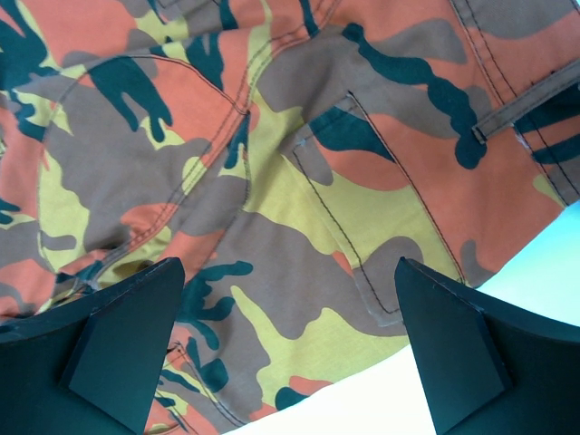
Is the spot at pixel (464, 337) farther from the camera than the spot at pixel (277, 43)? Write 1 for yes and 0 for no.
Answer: 0
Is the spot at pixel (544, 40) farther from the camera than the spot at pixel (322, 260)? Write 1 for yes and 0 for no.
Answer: 0
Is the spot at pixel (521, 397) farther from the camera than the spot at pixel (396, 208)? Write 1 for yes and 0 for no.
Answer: 0
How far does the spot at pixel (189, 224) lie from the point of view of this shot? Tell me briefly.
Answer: The spot at pixel (189, 224) sits 25.3 cm from the camera.
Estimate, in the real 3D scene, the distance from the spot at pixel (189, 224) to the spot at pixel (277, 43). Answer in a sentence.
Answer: The estimated distance from the spot at pixel (277, 43) to the spot at pixel (189, 224) is 13.2 cm.
